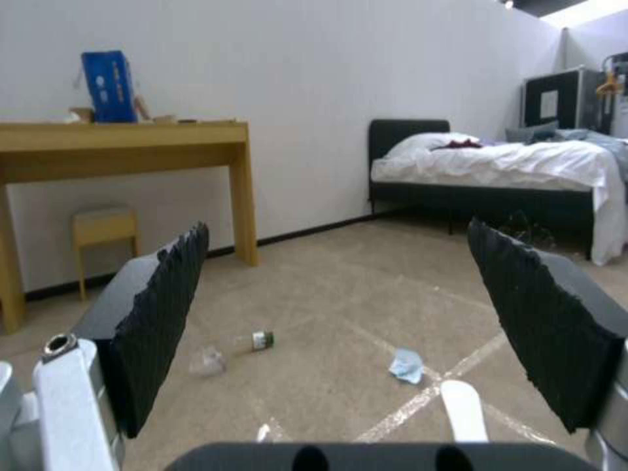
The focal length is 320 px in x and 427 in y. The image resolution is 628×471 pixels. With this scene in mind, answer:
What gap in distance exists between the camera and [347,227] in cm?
324.8

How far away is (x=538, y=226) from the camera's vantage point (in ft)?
7.258

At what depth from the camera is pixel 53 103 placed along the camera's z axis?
75.97 inches

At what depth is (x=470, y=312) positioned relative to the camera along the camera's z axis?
4.769 ft

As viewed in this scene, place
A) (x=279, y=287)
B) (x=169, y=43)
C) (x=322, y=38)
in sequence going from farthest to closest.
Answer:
(x=322, y=38) → (x=169, y=43) → (x=279, y=287)

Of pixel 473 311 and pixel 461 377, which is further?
pixel 473 311

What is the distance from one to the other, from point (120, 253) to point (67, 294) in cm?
34.6

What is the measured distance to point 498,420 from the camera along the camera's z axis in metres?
0.876

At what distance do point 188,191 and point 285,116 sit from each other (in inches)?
37.85

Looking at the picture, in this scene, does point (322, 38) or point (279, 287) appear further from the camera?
point (322, 38)

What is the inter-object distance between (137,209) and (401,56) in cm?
289.7

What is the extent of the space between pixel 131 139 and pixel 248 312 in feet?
3.404

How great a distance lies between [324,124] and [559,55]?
533.0 centimetres

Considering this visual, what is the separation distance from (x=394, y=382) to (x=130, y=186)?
204.0 centimetres

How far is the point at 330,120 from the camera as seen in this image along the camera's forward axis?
10.124ft

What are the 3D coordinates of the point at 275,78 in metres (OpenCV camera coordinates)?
(-0.345, -1.008, 2.729)

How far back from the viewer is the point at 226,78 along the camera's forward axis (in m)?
2.497

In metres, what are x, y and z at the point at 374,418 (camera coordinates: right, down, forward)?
(0.170, 0.397, 0.914)

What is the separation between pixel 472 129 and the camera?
442.5cm

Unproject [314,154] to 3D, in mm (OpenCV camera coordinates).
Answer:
(-3, -578, 3019)

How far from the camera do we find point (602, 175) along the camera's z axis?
1.847 m

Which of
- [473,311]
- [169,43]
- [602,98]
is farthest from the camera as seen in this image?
[602,98]

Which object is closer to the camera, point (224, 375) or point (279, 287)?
point (224, 375)
